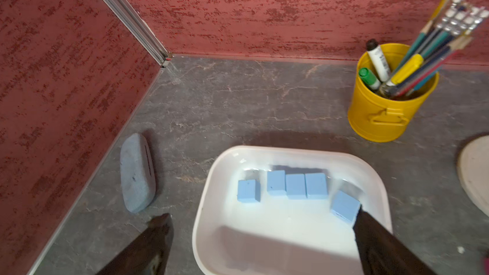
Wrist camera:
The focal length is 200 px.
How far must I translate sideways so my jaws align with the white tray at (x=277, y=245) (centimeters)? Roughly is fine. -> 2 cm right.
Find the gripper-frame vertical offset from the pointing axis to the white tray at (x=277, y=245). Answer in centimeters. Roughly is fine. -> 20 cm down.
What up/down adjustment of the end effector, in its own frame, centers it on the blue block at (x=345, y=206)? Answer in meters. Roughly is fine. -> 0.14 m down.
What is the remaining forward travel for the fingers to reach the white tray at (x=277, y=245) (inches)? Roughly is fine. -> Approx. 5 in.
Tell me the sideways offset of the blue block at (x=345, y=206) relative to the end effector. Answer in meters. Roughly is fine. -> 0.11 m right.
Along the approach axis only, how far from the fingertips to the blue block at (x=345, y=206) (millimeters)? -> Approx. 127 mm.
